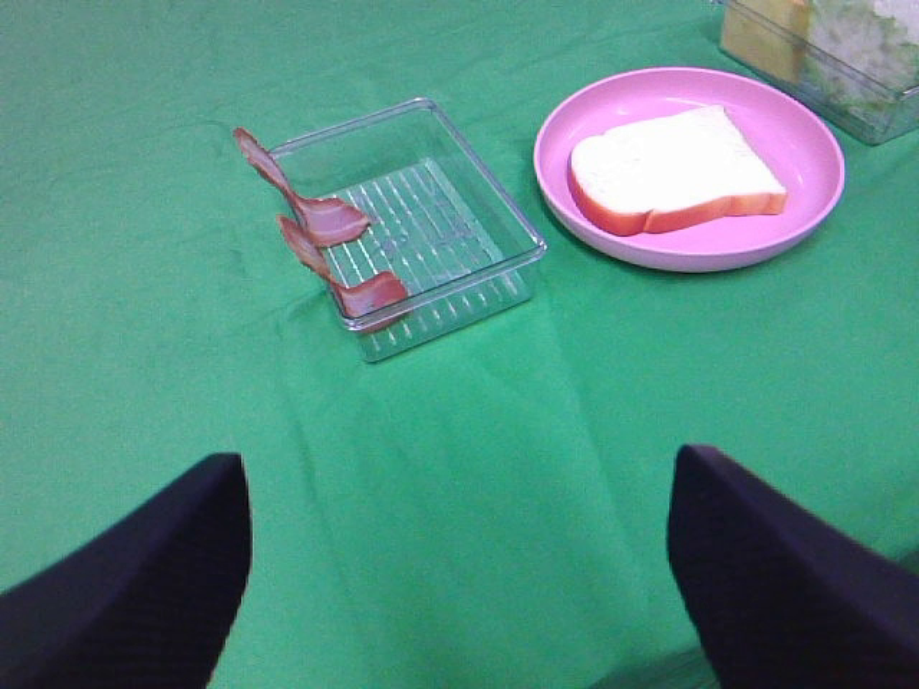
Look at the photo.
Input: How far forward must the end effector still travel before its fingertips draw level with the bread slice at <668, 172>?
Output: 397 millimeters ahead.
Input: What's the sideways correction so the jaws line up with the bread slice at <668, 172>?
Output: Estimate: 154 millimeters right.
